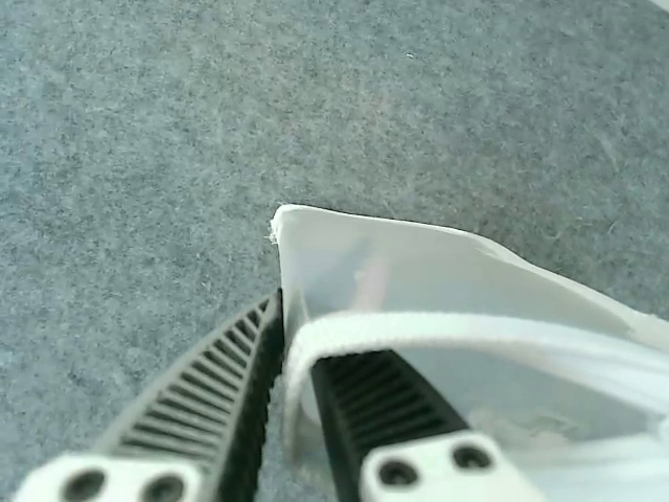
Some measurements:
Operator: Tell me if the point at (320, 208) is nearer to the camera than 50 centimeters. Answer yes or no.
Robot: Yes.
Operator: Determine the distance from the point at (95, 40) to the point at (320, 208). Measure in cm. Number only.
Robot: 18.5
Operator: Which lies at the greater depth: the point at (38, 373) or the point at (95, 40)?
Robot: point at (95, 40)
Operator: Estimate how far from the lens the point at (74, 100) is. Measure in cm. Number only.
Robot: 30.2
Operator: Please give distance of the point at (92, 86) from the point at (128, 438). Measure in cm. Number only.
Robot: 29.1
